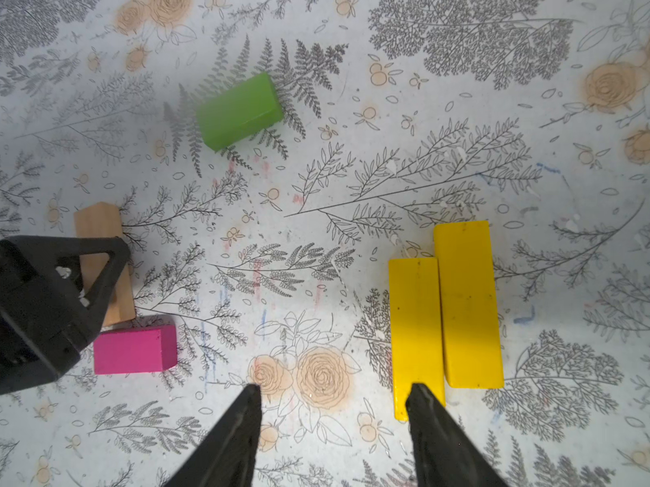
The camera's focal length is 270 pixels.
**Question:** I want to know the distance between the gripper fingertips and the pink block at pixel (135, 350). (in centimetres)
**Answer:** ~18.1 cm

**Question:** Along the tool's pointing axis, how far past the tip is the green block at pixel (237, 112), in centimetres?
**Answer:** ~15.5 cm

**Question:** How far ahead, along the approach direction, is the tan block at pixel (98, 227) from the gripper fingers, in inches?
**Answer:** ~5.3 in

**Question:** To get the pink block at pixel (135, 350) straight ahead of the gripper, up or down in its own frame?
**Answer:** down

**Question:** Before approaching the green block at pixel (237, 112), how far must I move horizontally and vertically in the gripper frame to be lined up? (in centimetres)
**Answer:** left 7.3 cm and up 7.9 cm

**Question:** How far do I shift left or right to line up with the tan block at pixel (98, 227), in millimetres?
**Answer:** left 190 mm

